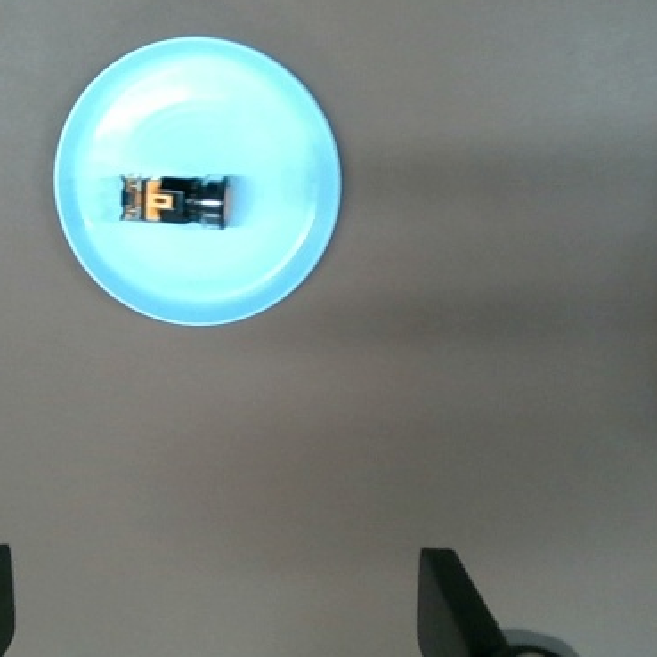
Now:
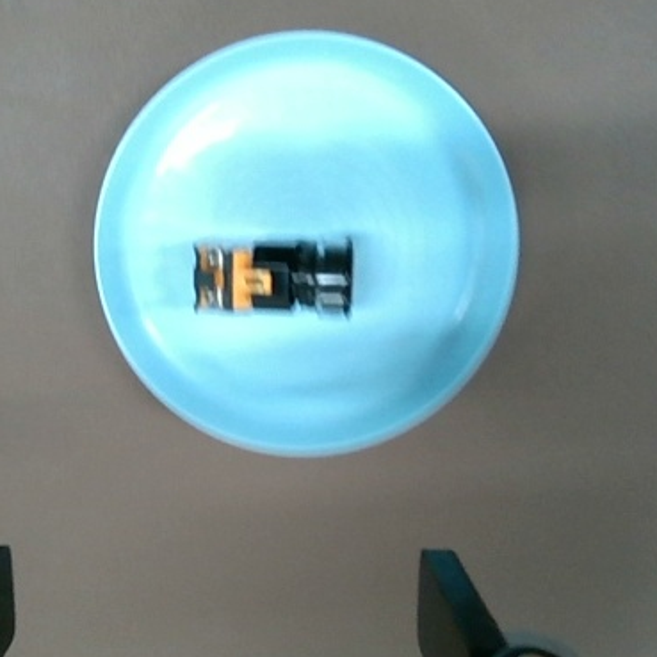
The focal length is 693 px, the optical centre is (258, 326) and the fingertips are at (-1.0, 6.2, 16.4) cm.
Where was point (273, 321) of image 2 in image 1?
[172, 229]
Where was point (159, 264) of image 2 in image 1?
[99, 190]
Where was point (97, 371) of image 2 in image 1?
[53, 263]
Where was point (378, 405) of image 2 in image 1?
[242, 290]
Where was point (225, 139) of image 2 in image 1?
[148, 106]
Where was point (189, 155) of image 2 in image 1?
[123, 115]
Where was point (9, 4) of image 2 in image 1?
[3, 2]
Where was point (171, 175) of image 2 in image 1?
[110, 127]
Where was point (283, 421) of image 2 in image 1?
[179, 300]
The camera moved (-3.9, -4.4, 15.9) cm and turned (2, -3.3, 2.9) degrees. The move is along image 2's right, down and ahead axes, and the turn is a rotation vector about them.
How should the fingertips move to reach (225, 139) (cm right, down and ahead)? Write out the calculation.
Same point in image 1: (148, 106)
Lens distortion: small
With the camera's turn undone = (148, 106) rotated by (-2, 3.3, -2.9) degrees = (179, 139)
Shift in x = 179 - 225 = -46 px
Pixels from centre = 179 - 258 = -79 px
Depth = (focal length * move right - pixels from centre * move ahead) / shift = (693 * (-3.9) - (-79) * 15.9) / (-46) = (-2702.7 - (-1256.1)) / (-46) = -1446.6 / (-46) = 31.4 cm
Right of the camera = (x - centre x) * depth / focal length = (225 - 258) * 31.4 / 693 = -1.5 cm
Down from the camera = (y - centre y) * depth / focal length = (139 - 326) * 31.4 / 693 = -8.5 cm
From the fingertips = (right, down, depth) - fingertips = (-1.5, -8.5, 31.4) - (-1.0, 6.2, 16.4) = (-0.5, -14.7, 15.0) cm
Would the fingertips close on that exact spot? no
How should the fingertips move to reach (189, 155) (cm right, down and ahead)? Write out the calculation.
Same point in image 1: (123, 115)
Lens distortion: small
With the camera's turn undone = (123, 115) rotated by (-2, 3.3, -2.9) degrees = (155, 149)
Shift in x = 155 - 189 = -34 px
Pixels from centre = 155 - 258 = -103 px
Depth = (focal length * move right - pixels from centre * move ahead) / shift = (693 * (-3.9) - (-103) * 15.9) / (-34) = (-2702.7 - (-1637.7)) / (-34) = -1065 / (-34) = 31.3 cm
Right of the camera = (x - centre x) * depth / focal length = (189 - 258) * 31.3 / 693 = -3.1 cm
Down from the camera = (y - centre y) * depth / focal length = (155 - 326) * 31.3 / 693 = -7.7 cm
From the fingertips = (right, down, depth) - fingertips = (-3.1, -7.7, 31.3) - (-1.0, 6.2, 16.4) = (-2.1, -13.9, 14.9) cm
Would the fingertips close on that exact spot? no
